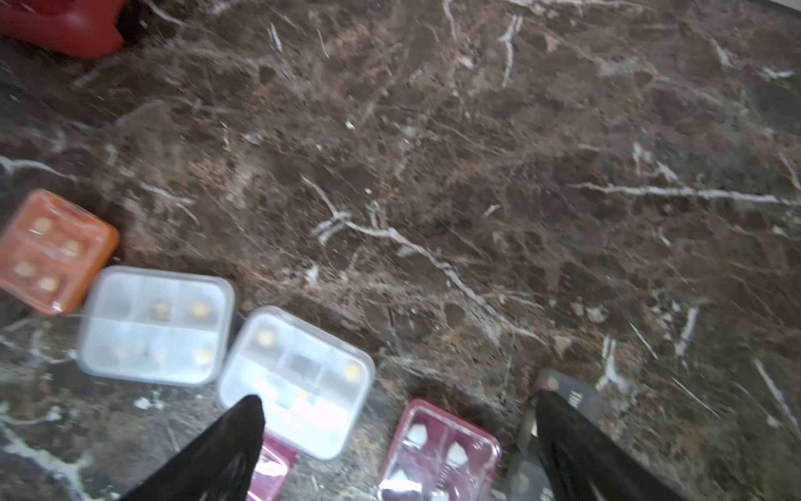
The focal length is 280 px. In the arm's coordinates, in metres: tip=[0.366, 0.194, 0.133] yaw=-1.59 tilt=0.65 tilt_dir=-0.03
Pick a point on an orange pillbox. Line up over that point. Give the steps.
Orange pillbox: at (68, 263)
Where the gripper would land: (399, 352)
Error right in the image ~ -0.248 m
Error up in the image ~ 0.059 m
Image right, in the arm's axes = (cos(yaw), sin(yaw)) = (cos(-1.59), sin(-1.59)) = (-0.019, -1.000)
Image up, in the arm's axes = (-sin(yaw), cos(yaw)) = (1.000, -0.019)
Move = error right * image right + error up * image up = -0.248 * (-0.019, -1.000) + 0.059 * (1.000, -0.019) = (0.064, 0.247) m
Goal = tip + move = (0.366, 0.194) + (0.064, 0.247) = (0.430, 0.441) m
Length of the move = sqrt(0.064**2 + 0.247**2) = 0.255 m
Already lined up (within 0.02 m)? 0.255 >= 0.02, so no
